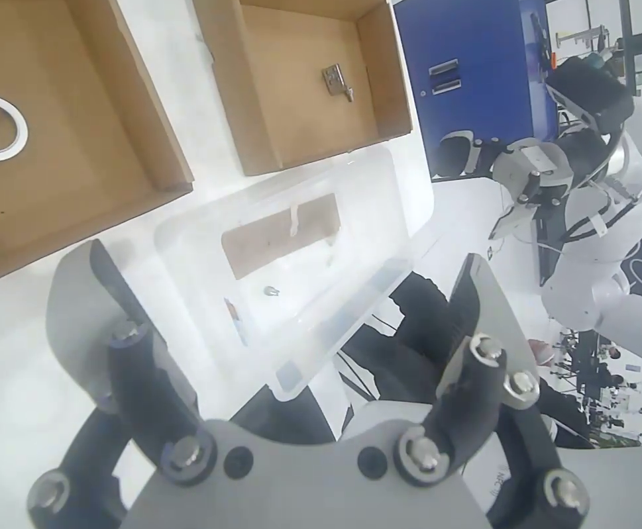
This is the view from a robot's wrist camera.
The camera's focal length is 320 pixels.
Pixel [88, 495] sits 2.7 inches from the camera.
Between the small metal bracket located at [337, 81] and the blue cabinet located at [477, 58], the one lying at greater depth is the blue cabinet.
Pixel [152, 138] has a depth from the camera of 10.3 inches.
The estimated depth of pixel [529, 295] from the camera is 172.4 inches.
The 3D distance between the small metal bracket located at [337, 81] and the blue cabinet located at [477, 58] comes to 35.5 inches.
Pixel [128, 144] lies at a distance from pixel [118, 428] of about 11.2 inches.
